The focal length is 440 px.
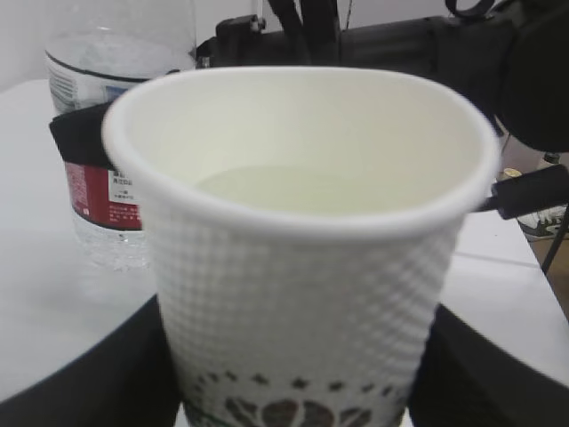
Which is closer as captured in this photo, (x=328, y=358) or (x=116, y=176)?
(x=328, y=358)

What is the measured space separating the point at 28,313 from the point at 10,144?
24.9cm

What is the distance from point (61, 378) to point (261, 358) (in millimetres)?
35

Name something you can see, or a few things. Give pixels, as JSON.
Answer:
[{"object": "bottle", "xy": [96, 192]}]

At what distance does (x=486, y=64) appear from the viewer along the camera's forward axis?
209 mm

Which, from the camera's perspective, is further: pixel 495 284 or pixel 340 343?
pixel 495 284

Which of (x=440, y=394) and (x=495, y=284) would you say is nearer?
(x=440, y=394)

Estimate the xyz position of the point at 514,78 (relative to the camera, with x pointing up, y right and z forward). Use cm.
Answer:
(5.6, 10.7, 20.6)

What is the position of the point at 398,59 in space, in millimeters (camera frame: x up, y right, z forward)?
(69, 56, 216)

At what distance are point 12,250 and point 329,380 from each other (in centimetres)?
32.7

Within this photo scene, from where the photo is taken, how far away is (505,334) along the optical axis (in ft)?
0.99

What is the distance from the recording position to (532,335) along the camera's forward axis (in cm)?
30.3

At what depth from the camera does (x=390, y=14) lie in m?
1.42

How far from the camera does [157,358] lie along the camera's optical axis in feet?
0.29

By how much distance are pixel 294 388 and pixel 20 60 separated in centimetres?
62.6

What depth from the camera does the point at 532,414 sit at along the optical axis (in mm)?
64

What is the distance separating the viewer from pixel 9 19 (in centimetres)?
52.3

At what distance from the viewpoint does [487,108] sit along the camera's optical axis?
0.712 ft
